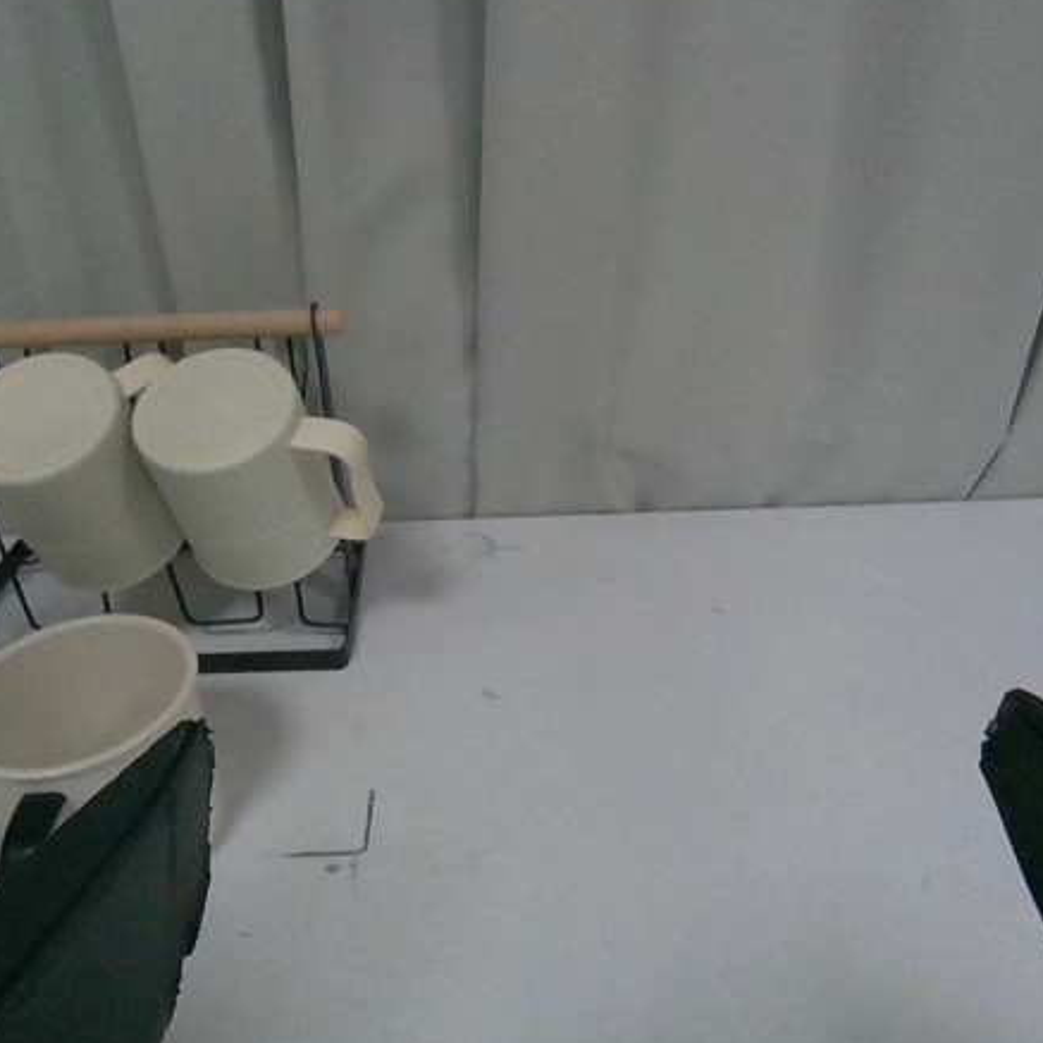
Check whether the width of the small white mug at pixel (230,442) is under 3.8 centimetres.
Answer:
No.
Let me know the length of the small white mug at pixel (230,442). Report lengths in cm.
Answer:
Approximately 11.5 centimetres.
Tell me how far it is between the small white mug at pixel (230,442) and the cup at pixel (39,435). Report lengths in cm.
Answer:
Approximately 8.4 centimetres.
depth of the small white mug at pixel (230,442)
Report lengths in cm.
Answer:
Approximately 40.9 centimetres.
